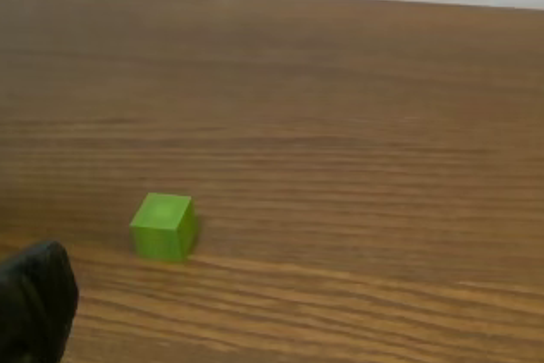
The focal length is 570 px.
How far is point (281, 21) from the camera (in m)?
0.588
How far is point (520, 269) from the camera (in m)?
0.316
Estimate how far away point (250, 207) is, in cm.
35.6
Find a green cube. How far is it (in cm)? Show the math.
Position in the image: (164, 224)
Opposite edges: (131, 223), (194, 230)
Span in the image = √((194 - 131)² + (230 - 223)²) = 63 px
Real span ≈ 3.4 cm
Distance from the camera = focal length × real span / span in the image = 570 × 3.4 / 63 = 30.8 cm
